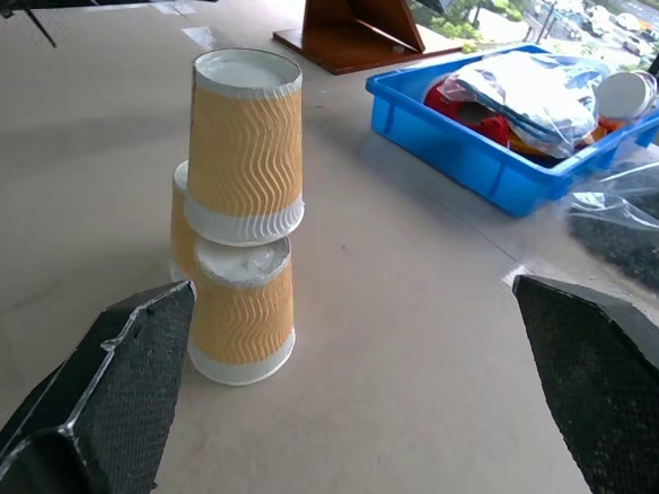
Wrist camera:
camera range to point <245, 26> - 74 cm
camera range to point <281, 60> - 23 cm
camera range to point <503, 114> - 46 cm
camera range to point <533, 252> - 42 cm
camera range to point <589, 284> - 40 cm
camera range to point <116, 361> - 6 cm
